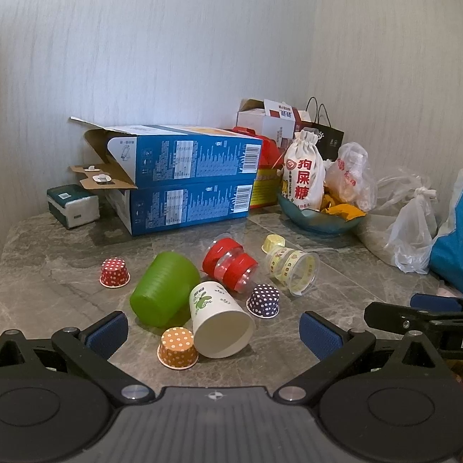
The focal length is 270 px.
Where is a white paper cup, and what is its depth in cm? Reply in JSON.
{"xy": [220, 320], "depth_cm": 27.9}
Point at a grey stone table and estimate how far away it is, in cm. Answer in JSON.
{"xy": [46, 270], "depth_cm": 40.3}
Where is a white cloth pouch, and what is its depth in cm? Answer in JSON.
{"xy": [304, 171], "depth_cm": 57.7}
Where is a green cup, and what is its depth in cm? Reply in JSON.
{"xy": [162, 289], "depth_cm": 32.1}
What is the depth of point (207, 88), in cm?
72.7
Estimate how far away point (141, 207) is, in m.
0.511
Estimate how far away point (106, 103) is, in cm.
58.0
